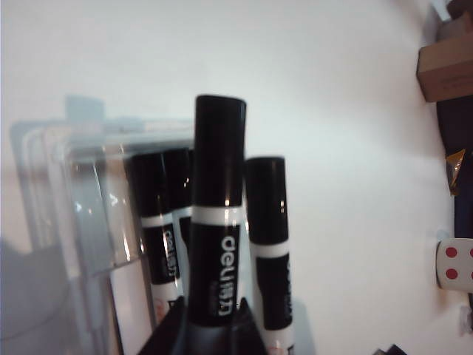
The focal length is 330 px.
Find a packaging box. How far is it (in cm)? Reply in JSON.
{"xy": [446, 62], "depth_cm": 51.9}
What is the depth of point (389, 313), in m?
0.394
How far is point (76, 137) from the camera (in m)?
0.152
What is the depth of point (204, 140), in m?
0.087
